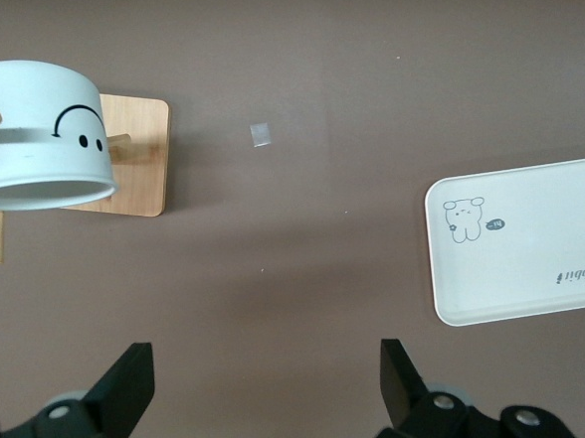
(1) Given the gripper's current pointing direction, how far ahead of the fingertips is the wooden block @ (138, 117), in millimeters? No need to be exact.
Solution: about 367 mm
(2) What would it take, sideways and vertically, for the arm to point at the small pale scrap, in millimeters? No need to be exact.
Solution: left: 35 mm, up: 128 mm
(3) Estimate the left/right move needed to align the gripper with the wooden block @ (138, 117). Give it in millimeters. No need to be exact.
Solution: left: 199 mm
(4) Along the gripper's forward direction, how far do the fingertips have left to the small pale scrap, in millimeters? No need to be exact.
Solution: about 381 mm
(5) Homework: in the wrist camera image, how far above or below the gripper axis is the wooden block @ (138, 117), in millimeters? No need to be exact.
Solution: up: 147 mm
